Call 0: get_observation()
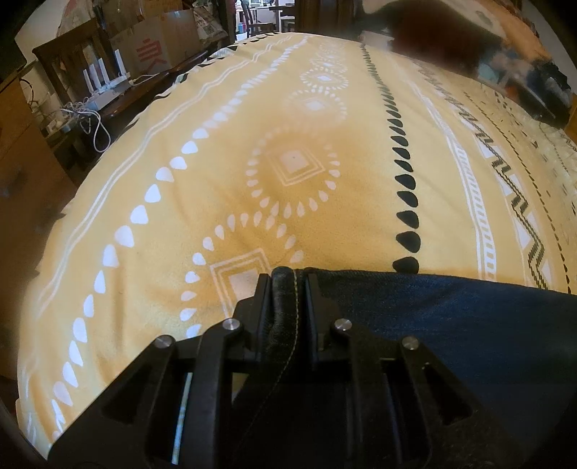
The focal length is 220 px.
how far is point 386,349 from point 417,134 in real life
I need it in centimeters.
Best guess: 23.7 cm.
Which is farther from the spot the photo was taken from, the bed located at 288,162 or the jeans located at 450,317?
The bed, it's more distant.
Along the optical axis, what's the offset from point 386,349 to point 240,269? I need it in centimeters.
5.5 cm farther.
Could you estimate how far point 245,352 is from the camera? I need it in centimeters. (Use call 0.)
Maybe 6.8 cm.
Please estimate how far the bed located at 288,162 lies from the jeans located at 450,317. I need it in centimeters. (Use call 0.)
It's about 16.1 cm.
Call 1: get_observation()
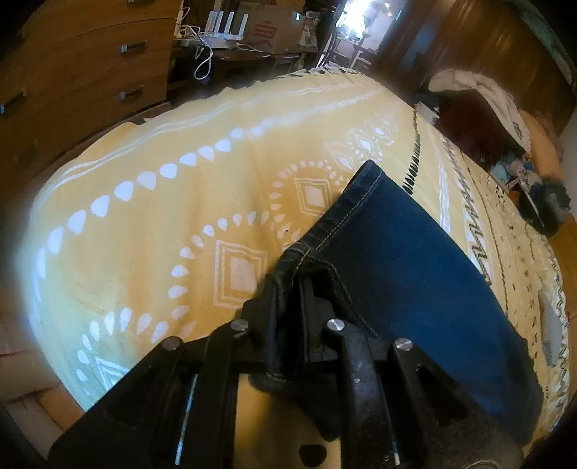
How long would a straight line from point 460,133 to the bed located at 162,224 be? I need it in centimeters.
I'd say 165.2 cm.
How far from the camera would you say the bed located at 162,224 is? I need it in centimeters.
11.5 cm, roughly.
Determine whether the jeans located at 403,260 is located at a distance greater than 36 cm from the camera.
No.
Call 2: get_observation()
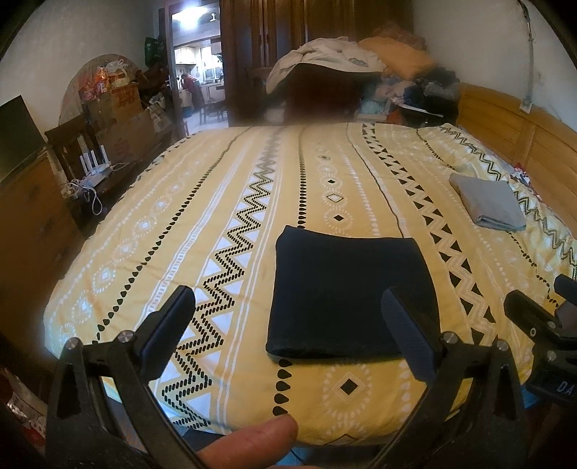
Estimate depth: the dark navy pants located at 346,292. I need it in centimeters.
33.4 cm from the camera.
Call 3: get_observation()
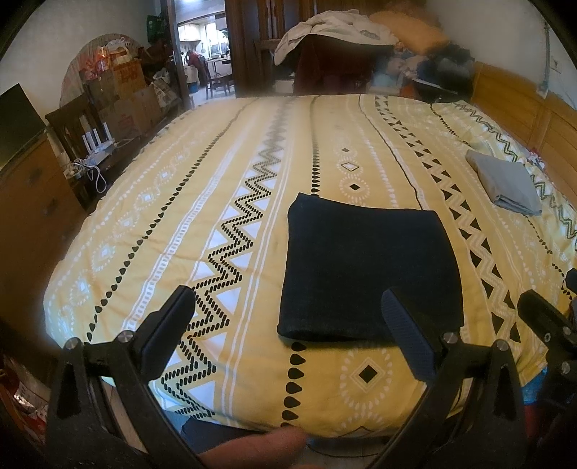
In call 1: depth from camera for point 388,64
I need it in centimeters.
It's about 130.9 cm away.
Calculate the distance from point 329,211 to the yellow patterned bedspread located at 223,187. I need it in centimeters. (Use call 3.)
It's about 25.3 cm.
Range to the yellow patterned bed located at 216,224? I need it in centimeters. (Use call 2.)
52.0 cm from the camera.
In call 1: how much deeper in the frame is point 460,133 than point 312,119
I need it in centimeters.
75.6 cm behind.
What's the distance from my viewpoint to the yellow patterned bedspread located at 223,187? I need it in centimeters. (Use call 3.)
About 49.5 cm.
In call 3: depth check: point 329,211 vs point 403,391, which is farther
That would be point 329,211.
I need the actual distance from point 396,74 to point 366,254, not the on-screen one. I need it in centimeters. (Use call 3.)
My estimate is 159.9 cm.
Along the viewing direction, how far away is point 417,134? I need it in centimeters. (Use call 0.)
Roughly 20.6 cm from the viewpoint.
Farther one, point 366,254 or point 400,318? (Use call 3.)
It's point 366,254.
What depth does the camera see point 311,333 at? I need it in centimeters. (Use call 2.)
I'd say 27.9 cm.
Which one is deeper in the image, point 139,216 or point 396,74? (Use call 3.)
That would be point 396,74.
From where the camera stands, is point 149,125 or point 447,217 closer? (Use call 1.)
Point 149,125 is closest.
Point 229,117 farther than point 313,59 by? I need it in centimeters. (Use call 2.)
Estimated 62.8 cm.
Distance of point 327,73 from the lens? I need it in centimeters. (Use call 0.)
Roughly 29.2 cm from the viewpoint.
